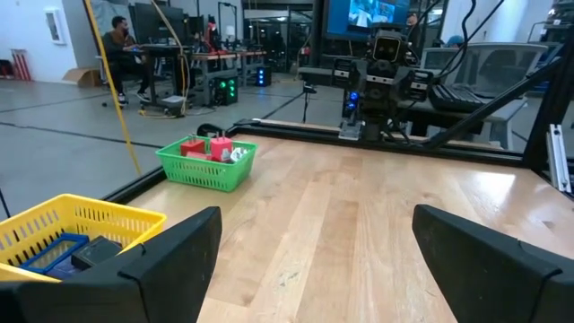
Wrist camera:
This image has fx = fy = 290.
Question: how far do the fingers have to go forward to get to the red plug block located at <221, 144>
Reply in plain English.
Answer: Roughly 41.4 cm.

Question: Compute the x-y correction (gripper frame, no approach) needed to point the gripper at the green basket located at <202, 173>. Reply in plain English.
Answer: To center the green basket located at <202, 173> on the tool axis, the gripper moves 16.1 cm left and 12.9 cm down.

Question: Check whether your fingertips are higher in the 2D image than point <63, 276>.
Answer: Yes.

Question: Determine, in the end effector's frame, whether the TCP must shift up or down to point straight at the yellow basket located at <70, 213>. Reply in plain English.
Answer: For pointing at the yellow basket located at <70, 213>, the required vertical shift in the tool frame is down.

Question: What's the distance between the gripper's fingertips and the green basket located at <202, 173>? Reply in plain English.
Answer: Close to 41.9 cm.

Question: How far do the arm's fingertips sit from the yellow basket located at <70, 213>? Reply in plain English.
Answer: Looks like 37.7 cm.

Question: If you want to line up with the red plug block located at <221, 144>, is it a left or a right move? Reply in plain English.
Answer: Left.

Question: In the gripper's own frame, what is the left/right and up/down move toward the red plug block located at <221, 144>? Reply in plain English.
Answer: Move the gripper 13.5 cm left and 9.0 cm down.

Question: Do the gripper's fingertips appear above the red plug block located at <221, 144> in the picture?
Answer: No.

